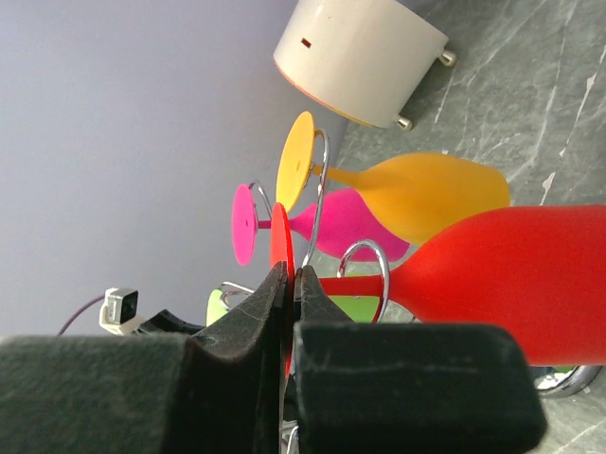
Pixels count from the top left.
Measured from the camera, the farther of the spot at pixel (355, 235) and the spot at pixel (337, 126) is the spot at pixel (337, 126).
Measured from the camera, the farther of the spot at pixel (490, 147) and the spot at pixel (215, 163) is the spot at pixel (215, 163).
Measured from the camera, the farther of the spot at pixel (251, 235) and the spot at pixel (331, 135) is the spot at pixel (331, 135).
In this image, the depth of the spot at pixel (383, 183) is roughly 27.7 cm.
The spot at pixel (355, 235) and the spot at pixel (331, 135) are 58.1 cm apart.
